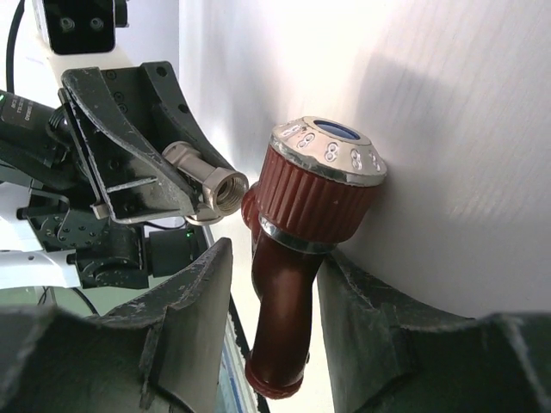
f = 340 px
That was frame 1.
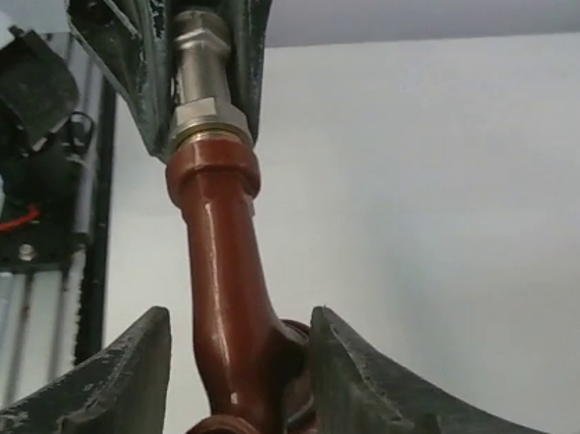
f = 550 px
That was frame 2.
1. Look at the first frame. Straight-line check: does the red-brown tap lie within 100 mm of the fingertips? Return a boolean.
True
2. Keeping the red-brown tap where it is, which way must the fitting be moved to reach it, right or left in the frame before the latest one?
right
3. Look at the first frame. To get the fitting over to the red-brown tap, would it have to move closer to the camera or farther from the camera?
closer
